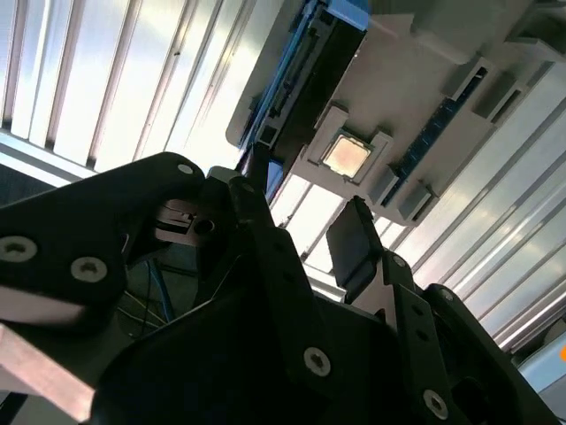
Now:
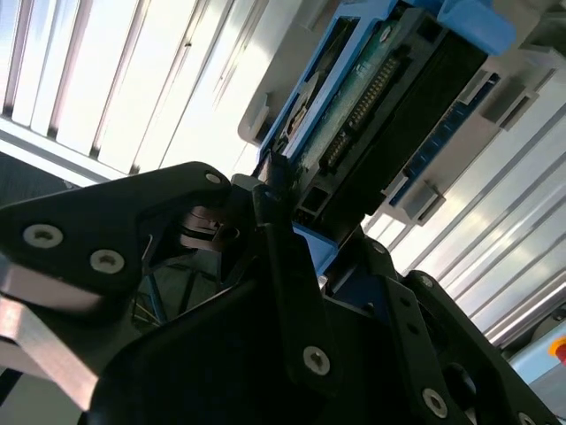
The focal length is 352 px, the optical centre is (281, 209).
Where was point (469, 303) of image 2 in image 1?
[476, 305]
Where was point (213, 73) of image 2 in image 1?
[203, 81]
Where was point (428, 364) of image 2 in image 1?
on the gripper
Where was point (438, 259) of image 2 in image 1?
[440, 261]
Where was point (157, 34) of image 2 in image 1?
[146, 45]
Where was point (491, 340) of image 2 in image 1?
[500, 345]
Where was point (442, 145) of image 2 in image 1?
[432, 143]
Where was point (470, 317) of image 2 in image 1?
[479, 320]
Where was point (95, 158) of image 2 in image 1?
[92, 169]
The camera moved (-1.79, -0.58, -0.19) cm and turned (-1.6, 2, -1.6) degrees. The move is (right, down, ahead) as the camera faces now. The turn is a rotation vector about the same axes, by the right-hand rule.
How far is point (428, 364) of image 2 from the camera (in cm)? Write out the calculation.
In image 1: it moves with the camera, so can't triangulate
Depth by eye ≈ 8.1 cm
